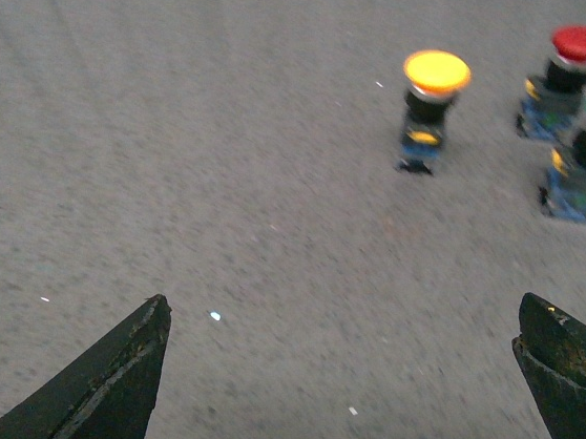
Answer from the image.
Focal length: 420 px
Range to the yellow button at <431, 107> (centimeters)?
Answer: The camera is 25.6 cm from the yellow button at <431, 107>.
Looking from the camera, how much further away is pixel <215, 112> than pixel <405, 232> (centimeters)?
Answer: It's 9.2 cm deeper.
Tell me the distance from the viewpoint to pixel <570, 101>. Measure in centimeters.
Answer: Looks like 29.1 cm.
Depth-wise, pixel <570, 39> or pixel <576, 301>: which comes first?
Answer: Pixel <576, 301> is closer.
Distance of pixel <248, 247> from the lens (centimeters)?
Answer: I'd estimate 25.1 cm.
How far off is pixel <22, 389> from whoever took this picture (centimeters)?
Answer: The camera is 19.9 cm from pixel <22, 389>.
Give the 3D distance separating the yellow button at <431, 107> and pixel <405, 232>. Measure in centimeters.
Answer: Straight line: 7.9 cm.
